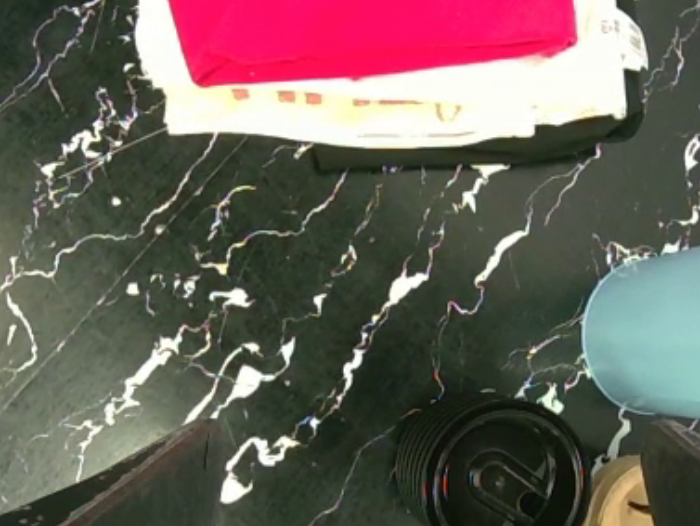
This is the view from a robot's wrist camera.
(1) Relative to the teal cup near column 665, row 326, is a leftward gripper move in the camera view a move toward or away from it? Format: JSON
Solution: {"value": "away from"}
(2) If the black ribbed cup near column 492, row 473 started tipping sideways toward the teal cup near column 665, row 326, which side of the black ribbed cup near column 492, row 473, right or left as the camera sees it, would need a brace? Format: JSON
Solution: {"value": "right"}
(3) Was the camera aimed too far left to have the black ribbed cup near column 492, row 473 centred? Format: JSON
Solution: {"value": "yes"}
